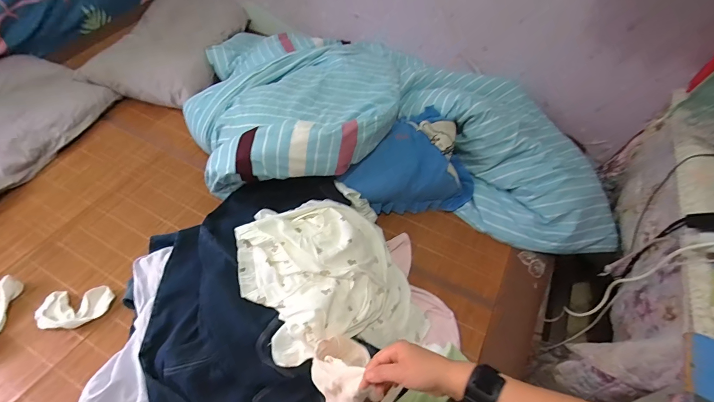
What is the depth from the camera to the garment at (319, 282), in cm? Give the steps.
Edge pixels: (240, 295), (396, 265)
True size parallel to the image plane ≈ 37.4 cm
Apparent size = sqrt((396 - 240)^2 + (295 - 265)^2) = 159 px
Focal length ≈ 340 px
Depth = focal length * true size / apparent size = 340 * 37.4 / 159 = 80.0 cm
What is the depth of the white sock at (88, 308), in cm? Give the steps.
Edge pixels: (34, 314), (110, 304)
True size parallel to the image plane ≈ 17.7 cm
Apparent size = sqrt((110 - 34)^2 + (314 - 304)^2) = 77 px
Depth = focal length * true size / apparent size = 340 * 17.7 / 77 = 78.2 cm
